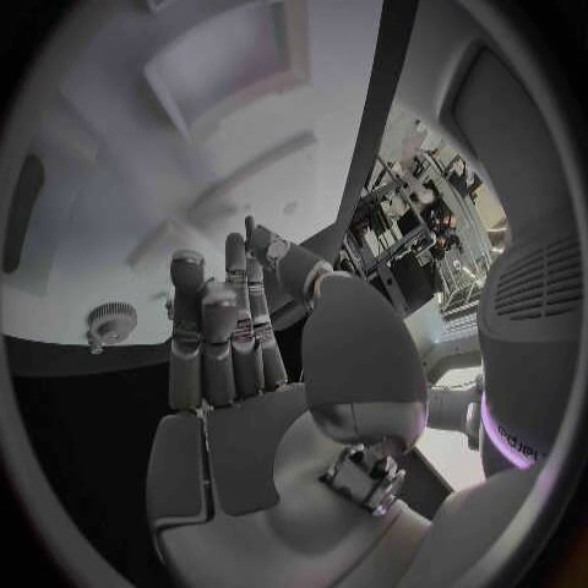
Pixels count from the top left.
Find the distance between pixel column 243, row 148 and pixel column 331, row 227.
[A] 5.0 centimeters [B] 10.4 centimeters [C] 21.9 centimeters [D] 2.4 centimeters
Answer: C
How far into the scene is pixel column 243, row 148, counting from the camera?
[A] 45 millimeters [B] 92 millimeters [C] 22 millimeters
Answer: B
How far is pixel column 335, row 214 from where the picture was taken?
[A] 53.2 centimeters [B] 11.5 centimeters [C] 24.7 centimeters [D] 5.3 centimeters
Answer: C
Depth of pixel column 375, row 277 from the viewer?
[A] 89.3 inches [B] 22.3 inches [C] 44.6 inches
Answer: C
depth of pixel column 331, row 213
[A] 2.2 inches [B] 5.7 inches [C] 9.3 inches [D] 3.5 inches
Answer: C
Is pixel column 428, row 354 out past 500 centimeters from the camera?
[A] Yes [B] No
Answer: B
